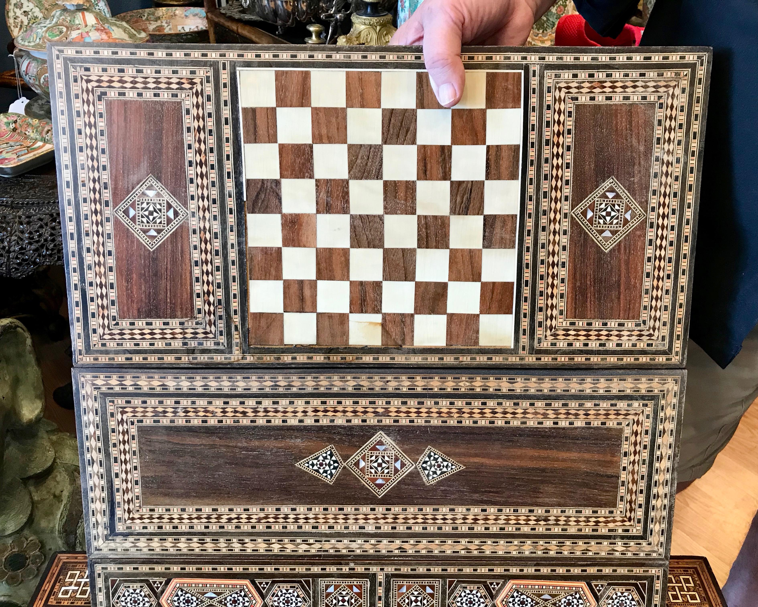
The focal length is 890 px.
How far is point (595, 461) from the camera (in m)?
0.632
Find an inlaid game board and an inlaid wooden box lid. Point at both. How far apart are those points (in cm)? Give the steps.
Inlaid game board: at (381, 208), depth: about 59.6 cm
Inlaid wooden box lid: at (378, 203), depth: about 59.5 cm
Difference in the image plane: about 0.4 cm
Depth difference = 59.6 - 59.5 = 0.1 cm
Distance = sqrt(difference in the image plane^2 + depth difference^2) = sqrt(0.4^2 + 0.1^2) = 0.4 cm
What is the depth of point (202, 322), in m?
0.610
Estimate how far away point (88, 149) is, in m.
0.586
